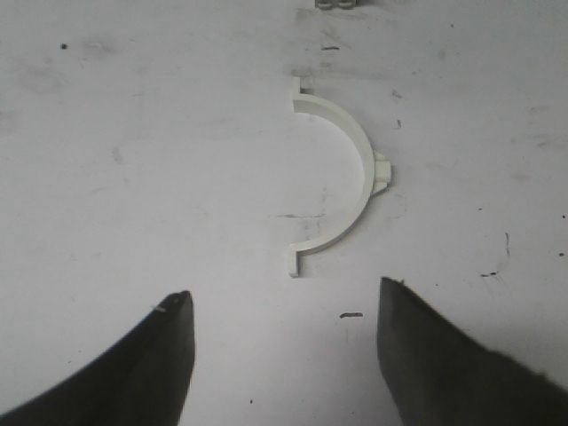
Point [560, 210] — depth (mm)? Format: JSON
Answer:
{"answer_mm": 313}
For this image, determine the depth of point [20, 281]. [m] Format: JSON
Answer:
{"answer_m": 0.335}
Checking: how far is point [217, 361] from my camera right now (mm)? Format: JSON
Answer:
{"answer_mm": 305}
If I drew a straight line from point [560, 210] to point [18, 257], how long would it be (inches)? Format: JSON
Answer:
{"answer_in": 15.9}
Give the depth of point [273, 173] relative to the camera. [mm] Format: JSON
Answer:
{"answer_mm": 341}
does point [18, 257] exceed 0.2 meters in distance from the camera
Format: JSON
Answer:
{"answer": true}
